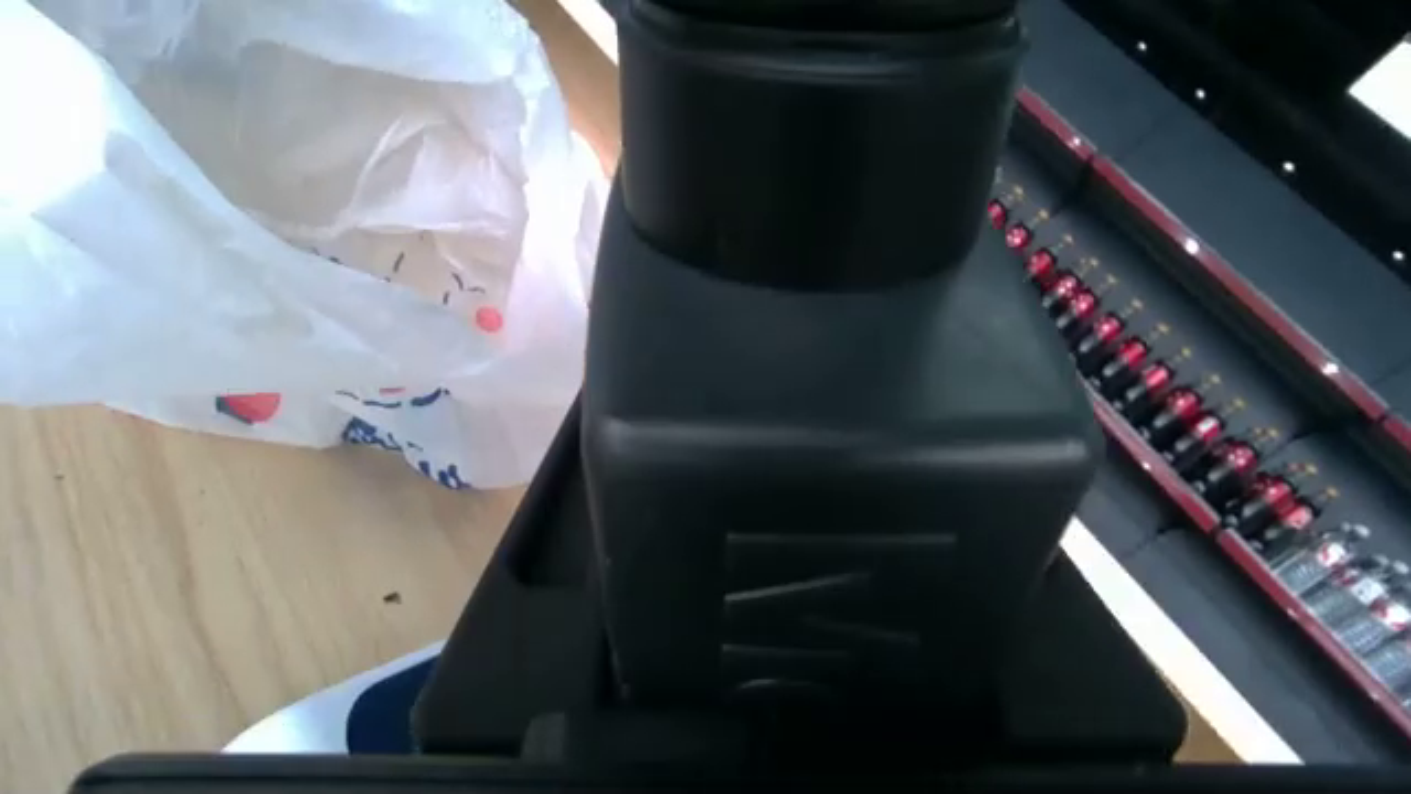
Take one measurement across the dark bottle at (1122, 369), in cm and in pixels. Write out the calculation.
Physical size: about 17.5 cm
Edges: (1103, 391), (1145, 343)
Size in the image = sqrt((1145 - 1103)^2 + (391 - 343)^2) = 64 px
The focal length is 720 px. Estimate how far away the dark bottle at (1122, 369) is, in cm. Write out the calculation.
Distance = focal length * physical size / size in the image = 720 * 17.5 / 64 = 196.9 cm
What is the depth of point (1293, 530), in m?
1.78
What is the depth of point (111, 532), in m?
0.19
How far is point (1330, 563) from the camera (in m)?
1.73
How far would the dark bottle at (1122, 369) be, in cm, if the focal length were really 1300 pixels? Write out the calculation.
Distance = focal length * physical size / size in the image = 1300 * 17.5 / 64 = 355.5 cm
